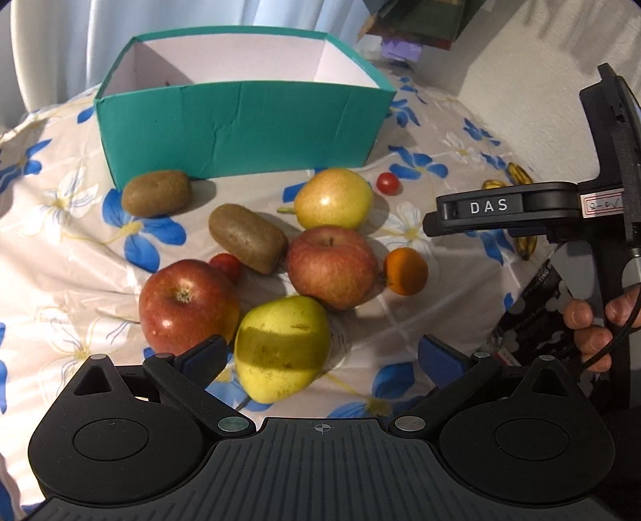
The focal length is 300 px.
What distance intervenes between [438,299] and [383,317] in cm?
6.4

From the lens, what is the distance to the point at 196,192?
10.48 inches

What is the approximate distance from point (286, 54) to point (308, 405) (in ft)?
1.441

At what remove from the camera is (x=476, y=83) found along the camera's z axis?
53.8cm

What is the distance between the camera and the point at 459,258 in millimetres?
305

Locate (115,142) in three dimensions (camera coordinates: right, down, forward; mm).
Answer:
(-175, -104, 196)

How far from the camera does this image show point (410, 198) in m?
0.335

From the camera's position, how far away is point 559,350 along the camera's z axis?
508 mm

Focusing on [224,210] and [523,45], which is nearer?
[224,210]

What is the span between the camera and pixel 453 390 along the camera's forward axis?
0.073m

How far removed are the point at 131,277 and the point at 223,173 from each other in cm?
13.7

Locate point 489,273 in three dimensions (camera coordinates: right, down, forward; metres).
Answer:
(0.193, 0.011, 0.305)

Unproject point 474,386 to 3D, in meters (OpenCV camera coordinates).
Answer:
(0.044, 0.035, 0.074)

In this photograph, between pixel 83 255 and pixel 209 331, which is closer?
pixel 209 331

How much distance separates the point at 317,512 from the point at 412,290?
22.0 centimetres

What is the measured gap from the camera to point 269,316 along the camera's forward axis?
0.566ft

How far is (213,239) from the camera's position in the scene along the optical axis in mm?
221

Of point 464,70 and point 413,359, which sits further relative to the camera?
point 464,70

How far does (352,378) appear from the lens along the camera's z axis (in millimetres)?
212

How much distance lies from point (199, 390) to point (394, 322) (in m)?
0.198

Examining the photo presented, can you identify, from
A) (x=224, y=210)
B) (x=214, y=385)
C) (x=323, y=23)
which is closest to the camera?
(x=214, y=385)

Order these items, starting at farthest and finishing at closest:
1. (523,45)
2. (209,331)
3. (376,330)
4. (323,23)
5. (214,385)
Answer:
1. (323,23)
2. (523,45)
3. (376,330)
4. (214,385)
5. (209,331)

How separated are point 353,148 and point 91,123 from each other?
356mm
